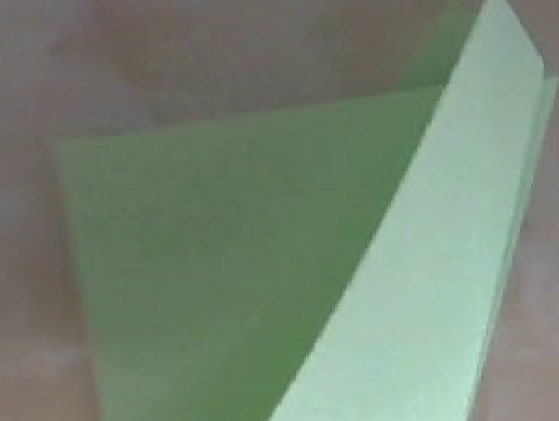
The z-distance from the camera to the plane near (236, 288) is 5.2 inches.
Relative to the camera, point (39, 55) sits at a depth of 5.0 inches.
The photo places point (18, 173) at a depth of 5.0 inches.
